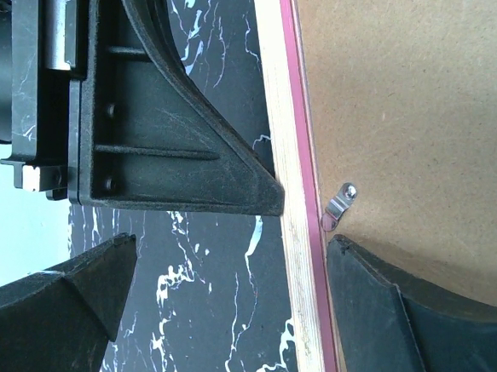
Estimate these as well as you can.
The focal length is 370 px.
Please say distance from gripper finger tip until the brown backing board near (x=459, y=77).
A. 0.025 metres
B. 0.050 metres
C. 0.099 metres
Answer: C.
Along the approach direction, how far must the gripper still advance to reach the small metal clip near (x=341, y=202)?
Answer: 0.012 metres.
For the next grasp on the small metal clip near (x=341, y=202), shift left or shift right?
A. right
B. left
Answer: A.
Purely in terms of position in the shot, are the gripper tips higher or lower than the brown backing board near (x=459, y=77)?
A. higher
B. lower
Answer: B.
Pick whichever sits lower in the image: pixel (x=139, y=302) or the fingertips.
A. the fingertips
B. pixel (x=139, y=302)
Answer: B.
